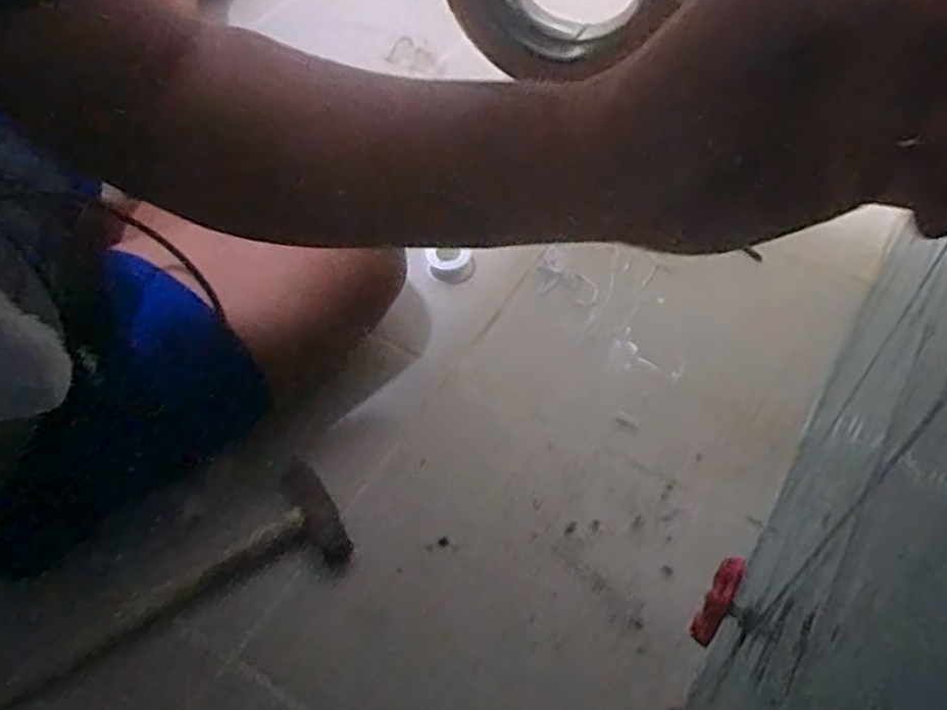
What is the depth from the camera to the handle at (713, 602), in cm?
39.0
